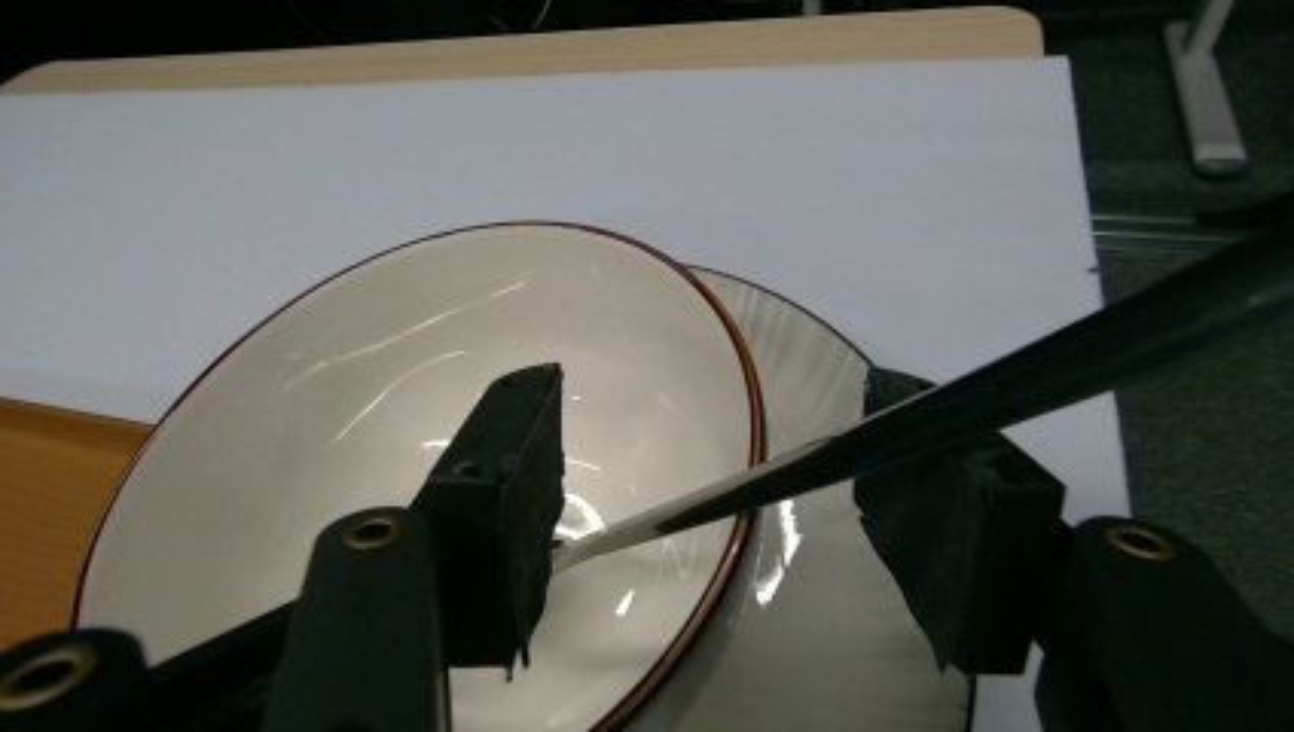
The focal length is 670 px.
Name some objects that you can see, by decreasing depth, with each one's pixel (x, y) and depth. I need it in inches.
1. white paper sheet: [938, 215]; 8.7 in
2. white bowl: [343, 401]; 5.8 in

